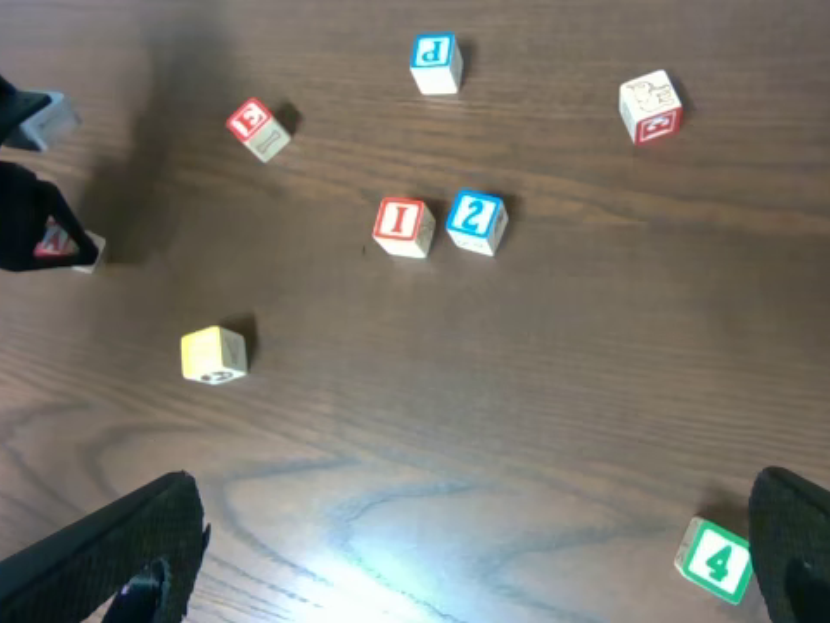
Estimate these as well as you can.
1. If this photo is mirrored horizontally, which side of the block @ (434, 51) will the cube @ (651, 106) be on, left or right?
left
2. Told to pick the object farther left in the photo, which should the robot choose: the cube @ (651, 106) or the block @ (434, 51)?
the block
